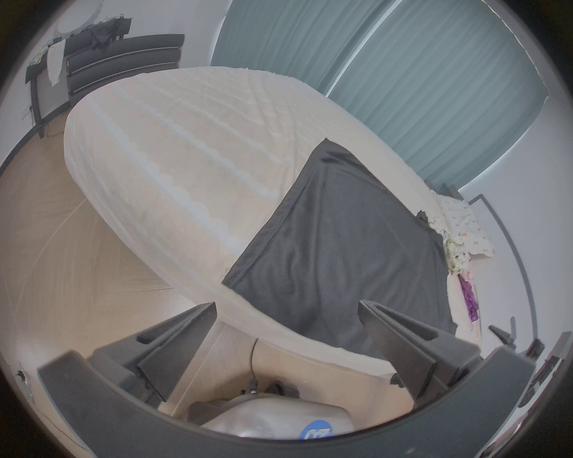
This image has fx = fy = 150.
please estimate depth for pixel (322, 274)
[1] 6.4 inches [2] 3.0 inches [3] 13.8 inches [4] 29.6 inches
[1] 6.4 inches
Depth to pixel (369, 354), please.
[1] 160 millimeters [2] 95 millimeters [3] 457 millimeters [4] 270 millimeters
[1] 160 millimeters
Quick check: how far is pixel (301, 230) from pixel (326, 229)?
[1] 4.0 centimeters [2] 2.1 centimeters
[1] 4.0 centimeters
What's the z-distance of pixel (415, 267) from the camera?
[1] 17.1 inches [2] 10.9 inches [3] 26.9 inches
[2] 10.9 inches
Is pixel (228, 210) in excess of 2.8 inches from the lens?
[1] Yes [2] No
[1] Yes
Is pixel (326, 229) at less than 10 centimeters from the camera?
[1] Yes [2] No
[2] No
